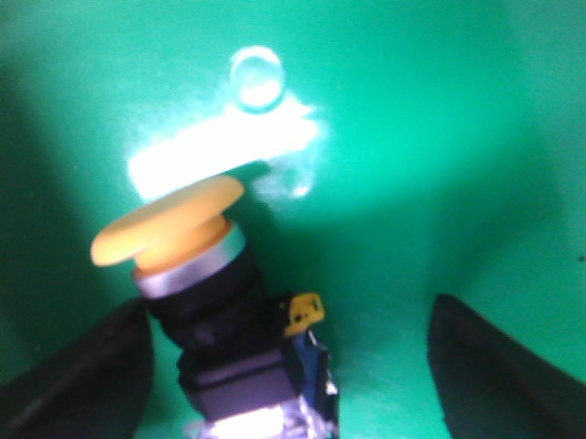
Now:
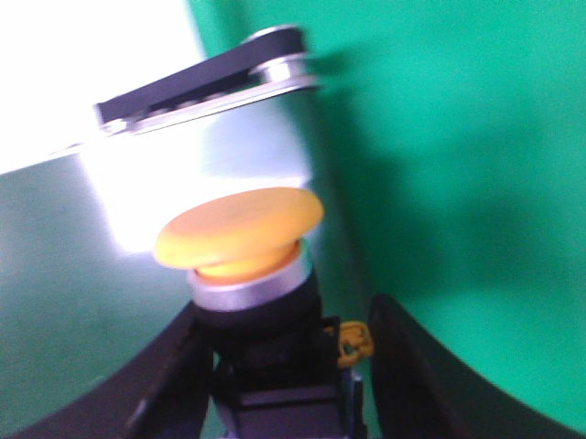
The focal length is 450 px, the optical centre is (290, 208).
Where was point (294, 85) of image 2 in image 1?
out of view
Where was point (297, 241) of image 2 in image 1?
moved
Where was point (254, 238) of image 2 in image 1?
moved
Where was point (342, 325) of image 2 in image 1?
on the gripper
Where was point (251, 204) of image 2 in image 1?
moved
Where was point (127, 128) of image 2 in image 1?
out of view
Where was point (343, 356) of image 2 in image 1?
on the gripper
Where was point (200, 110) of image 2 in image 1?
out of view
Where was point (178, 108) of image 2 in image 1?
out of view
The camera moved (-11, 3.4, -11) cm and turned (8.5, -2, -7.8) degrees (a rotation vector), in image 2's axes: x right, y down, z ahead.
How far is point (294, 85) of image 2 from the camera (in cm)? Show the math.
In image 1: out of view, so can't triangulate
Estimated depth ≈ 18.8 cm
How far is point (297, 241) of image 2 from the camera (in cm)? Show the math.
In image 1: it moved, so can't triangulate
Estimated depth ≈ 10.5 cm
